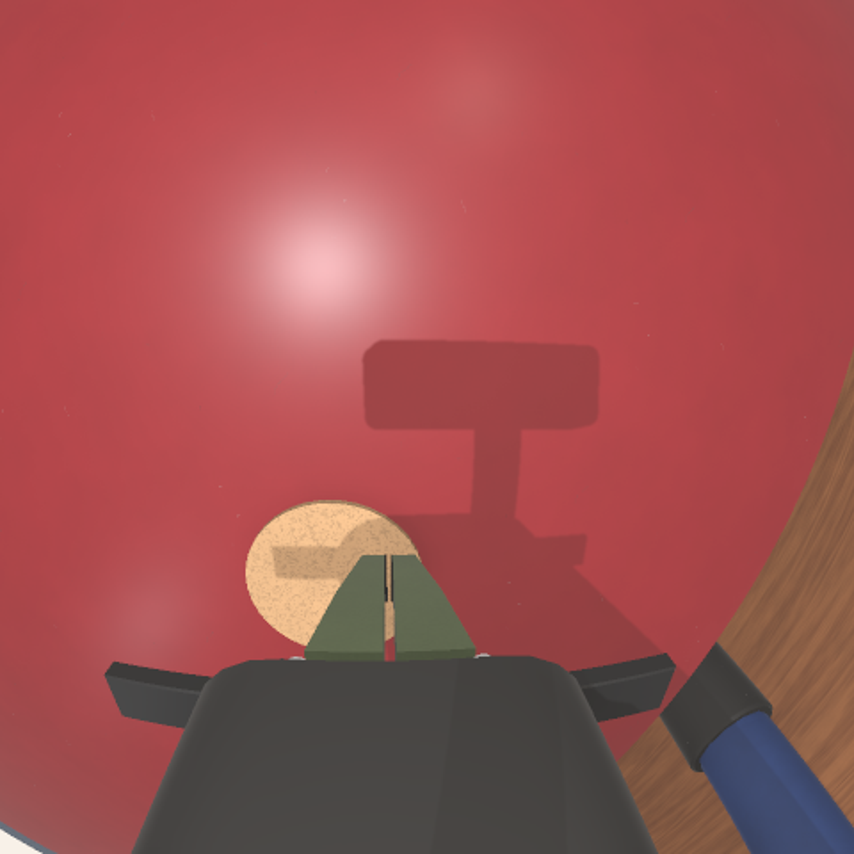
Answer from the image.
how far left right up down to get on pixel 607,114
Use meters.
0.10 meters right and 0.18 meters up.
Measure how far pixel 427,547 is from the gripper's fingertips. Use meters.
Around 0.08 meters, I'd say.
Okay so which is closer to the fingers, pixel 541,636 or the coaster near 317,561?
The closer one is the coaster near 317,561.
